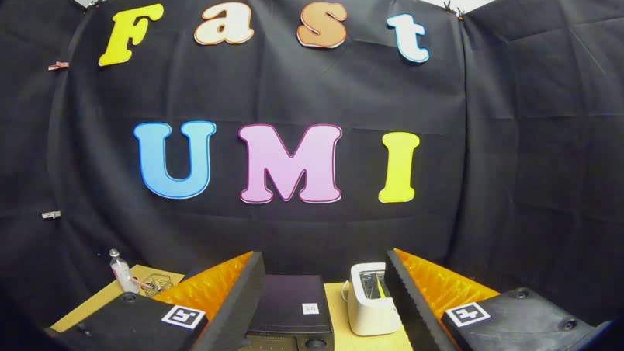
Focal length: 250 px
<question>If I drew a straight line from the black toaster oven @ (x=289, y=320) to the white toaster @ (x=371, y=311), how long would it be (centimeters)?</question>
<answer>~18.9 centimeters</answer>
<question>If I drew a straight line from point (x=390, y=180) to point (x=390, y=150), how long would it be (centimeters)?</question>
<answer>~13.1 centimeters</answer>
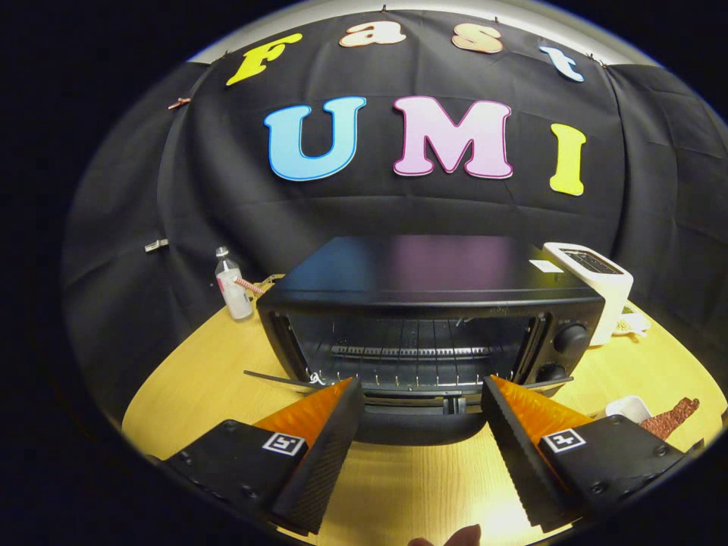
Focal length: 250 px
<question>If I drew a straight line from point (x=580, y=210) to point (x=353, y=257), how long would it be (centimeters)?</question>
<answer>~81.1 centimeters</answer>
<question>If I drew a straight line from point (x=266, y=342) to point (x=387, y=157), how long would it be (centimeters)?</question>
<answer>~61.1 centimeters</answer>
